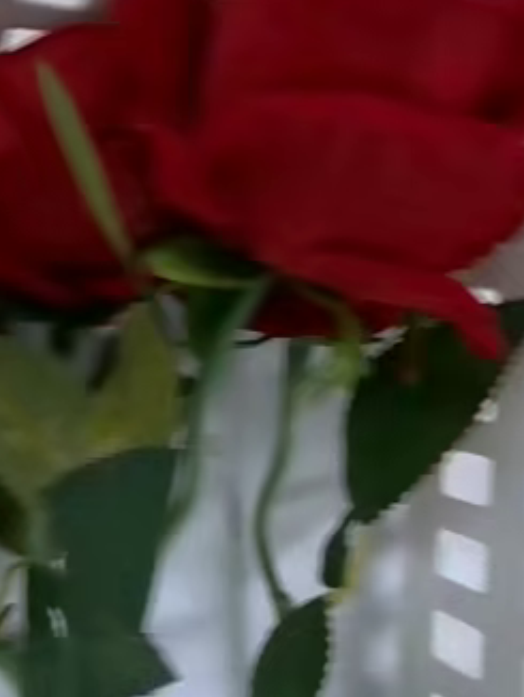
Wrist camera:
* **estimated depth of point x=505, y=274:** 10 in
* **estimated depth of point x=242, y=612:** 10 in
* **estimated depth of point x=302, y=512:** 11 in
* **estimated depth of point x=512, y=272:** 10 in
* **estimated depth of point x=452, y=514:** 11 in
